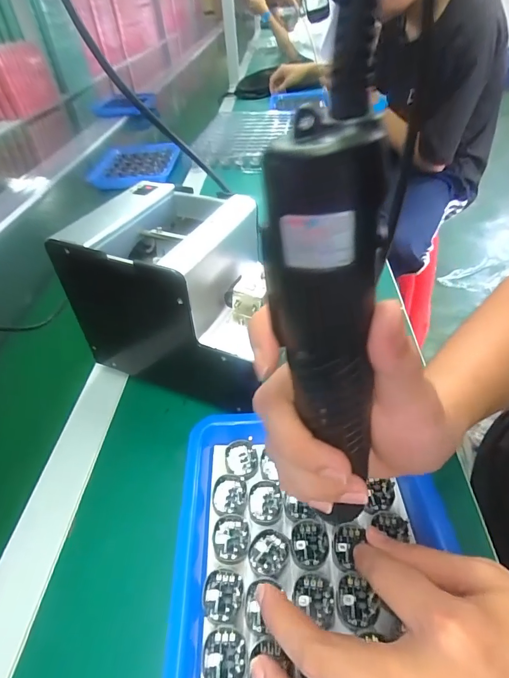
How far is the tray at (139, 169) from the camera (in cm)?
85.5
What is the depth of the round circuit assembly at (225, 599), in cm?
23.0
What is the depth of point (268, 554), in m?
0.24
